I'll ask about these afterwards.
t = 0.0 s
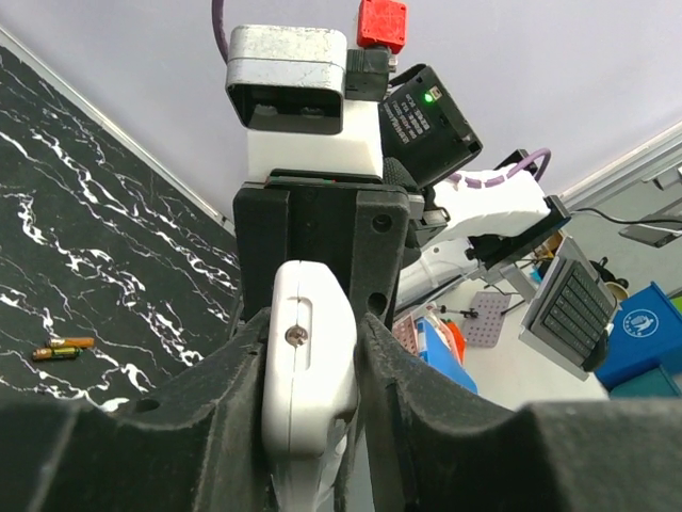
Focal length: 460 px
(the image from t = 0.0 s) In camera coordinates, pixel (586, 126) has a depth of 75.4 cm.
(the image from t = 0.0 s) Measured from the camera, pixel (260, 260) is 18.7 cm away.
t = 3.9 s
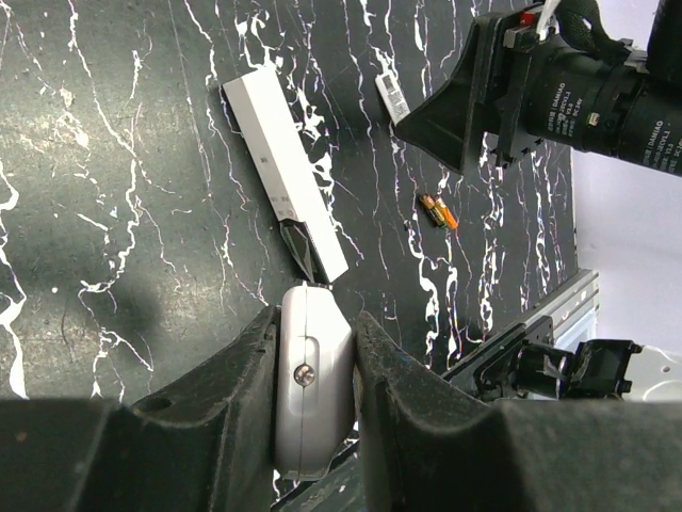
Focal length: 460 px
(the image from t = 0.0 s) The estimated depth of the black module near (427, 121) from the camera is 24.8 cm.
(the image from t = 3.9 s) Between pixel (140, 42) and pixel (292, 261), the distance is 17.3 cm.
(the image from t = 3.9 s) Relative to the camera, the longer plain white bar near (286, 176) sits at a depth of 30.4 cm.
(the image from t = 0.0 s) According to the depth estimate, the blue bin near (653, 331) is 244.3 cm from the camera.
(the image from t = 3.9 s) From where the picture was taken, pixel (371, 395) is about 8.8 cm away.
